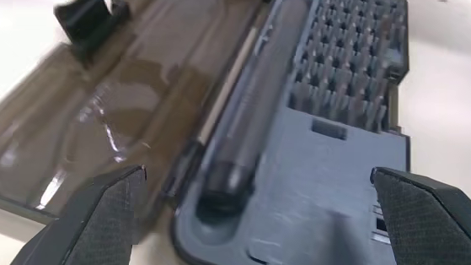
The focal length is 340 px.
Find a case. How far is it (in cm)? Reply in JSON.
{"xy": [212, 51], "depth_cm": 17.8}
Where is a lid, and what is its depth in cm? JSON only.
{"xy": [119, 99], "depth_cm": 15.2}
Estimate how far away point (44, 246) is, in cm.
6.1
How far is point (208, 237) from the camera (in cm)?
10.6
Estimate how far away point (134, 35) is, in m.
0.18
